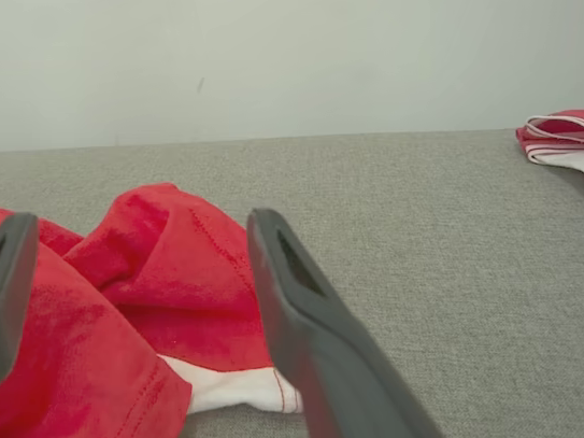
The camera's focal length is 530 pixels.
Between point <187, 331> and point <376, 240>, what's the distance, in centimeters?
~12.5cm
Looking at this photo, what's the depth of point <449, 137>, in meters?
~0.442m
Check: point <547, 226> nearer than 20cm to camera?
No
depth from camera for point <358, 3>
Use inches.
~22.5in
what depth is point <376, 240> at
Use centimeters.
~31.2cm
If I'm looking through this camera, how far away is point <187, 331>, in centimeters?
~23.8cm
